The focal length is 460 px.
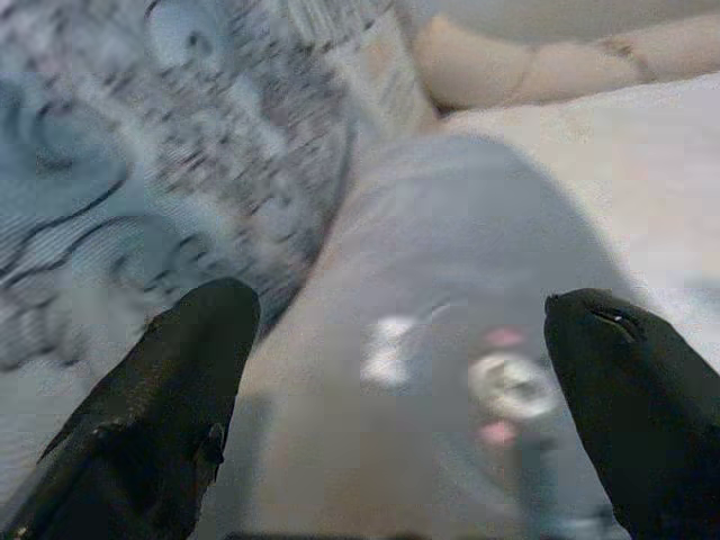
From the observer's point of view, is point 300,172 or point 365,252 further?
point 300,172

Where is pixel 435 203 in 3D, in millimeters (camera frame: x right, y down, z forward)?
(43, -42, 278)

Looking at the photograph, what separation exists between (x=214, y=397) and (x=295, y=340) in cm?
11.1

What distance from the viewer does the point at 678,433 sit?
6.5 cm

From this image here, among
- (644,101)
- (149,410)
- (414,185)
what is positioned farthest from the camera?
(644,101)

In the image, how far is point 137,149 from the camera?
200mm

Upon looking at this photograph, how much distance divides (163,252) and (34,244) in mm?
53

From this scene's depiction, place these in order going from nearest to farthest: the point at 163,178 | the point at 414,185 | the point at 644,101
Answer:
the point at 163,178 < the point at 414,185 < the point at 644,101

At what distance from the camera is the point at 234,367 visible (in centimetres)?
9.0

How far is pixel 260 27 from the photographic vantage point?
341mm

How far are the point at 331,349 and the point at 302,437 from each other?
4.0 centimetres

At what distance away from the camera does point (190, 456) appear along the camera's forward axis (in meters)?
0.070

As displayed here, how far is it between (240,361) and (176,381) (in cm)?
2.8

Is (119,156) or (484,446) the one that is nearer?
(484,446)

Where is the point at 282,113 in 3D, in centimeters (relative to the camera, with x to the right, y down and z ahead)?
(-6.1, -12.0, 34.6)

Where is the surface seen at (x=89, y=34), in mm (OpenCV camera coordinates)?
(-115, -101, 194)

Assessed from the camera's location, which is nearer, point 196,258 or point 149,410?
point 149,410

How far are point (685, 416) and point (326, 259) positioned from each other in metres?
0.201

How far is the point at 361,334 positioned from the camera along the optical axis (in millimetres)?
185

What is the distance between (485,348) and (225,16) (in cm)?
26.7

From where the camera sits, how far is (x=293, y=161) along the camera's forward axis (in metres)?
0.339

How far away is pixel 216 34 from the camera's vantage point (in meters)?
0.284

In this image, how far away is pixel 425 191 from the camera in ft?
0.953
